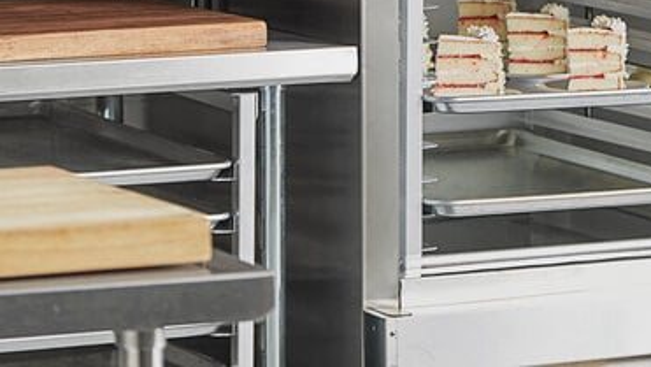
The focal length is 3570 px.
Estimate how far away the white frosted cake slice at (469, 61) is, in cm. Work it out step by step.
Edge pixels: (434, 63), (504, 63)
Real span ≈ 12.9 cm
Apparent span = 504 - 434 = 70 px
Distance from the camera = focal length * real span / apparent span = 3570 * 12.9 / 70 = 657.9 cm
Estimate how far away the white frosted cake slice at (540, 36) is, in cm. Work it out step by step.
Edge pixels: (550, 6), (550, 75)
Real span ≈ 13.0 cm
Apparent span = 75 - 6 = 69 px
Distance from the camera = focal length * real span / apparent span = 3570 * 13.0 / 69 = 672.6 cm
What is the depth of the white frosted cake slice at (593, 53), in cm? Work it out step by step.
Edge pixels: (598, 16), (598, 90)
Real span ≈ 13.9 cm
Apparent span = 90 - 16 = 74 px
Distance from the camera = focal length * real span / apparent span = 3570 * 13.9 / 74 = 670.6 cm
